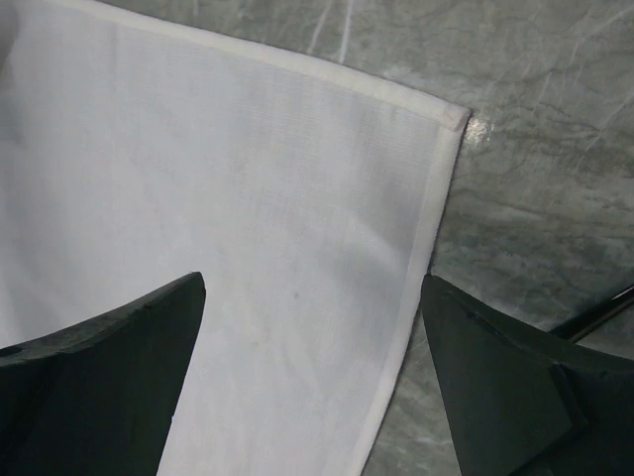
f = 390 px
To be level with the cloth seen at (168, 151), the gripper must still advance 12.4 cm.
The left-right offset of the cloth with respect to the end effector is 9.8 cm to the left.
